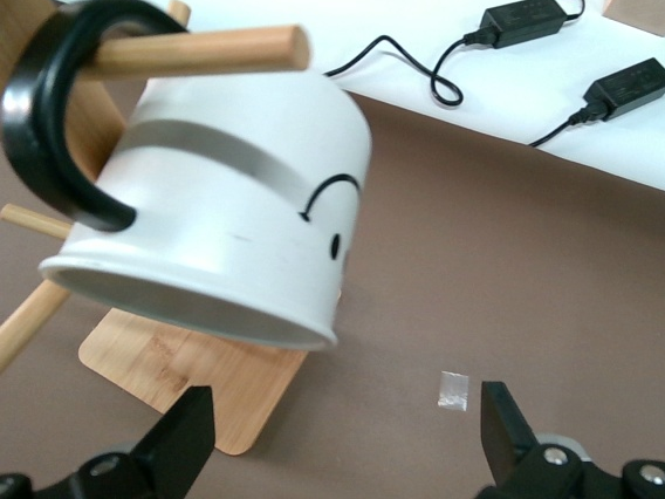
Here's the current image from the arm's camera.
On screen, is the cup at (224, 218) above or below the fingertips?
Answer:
above
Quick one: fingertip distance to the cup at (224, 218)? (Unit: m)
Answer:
0.080 meters
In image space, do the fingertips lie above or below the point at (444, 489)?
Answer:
above
